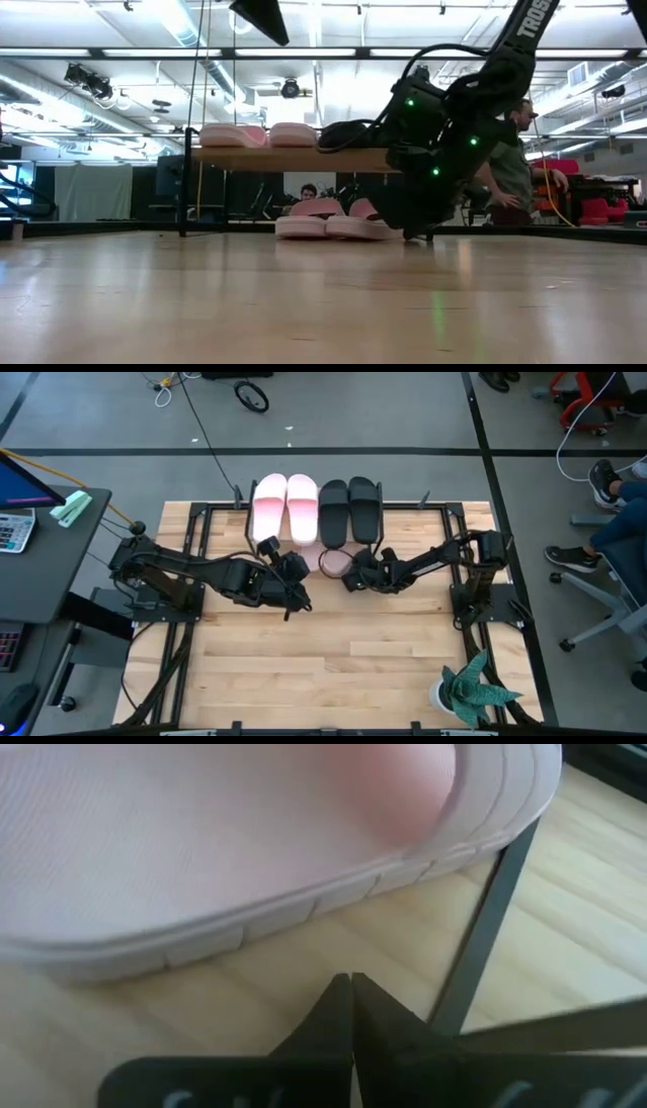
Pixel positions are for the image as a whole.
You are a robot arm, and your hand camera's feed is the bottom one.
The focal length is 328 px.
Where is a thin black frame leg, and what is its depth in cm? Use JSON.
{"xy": [485, 926], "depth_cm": 13.1}
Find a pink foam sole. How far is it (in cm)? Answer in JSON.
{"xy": [253, 835], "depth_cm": 11.9}
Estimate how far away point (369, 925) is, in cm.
12.4
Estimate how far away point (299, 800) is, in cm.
12.8
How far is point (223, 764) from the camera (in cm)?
12.9
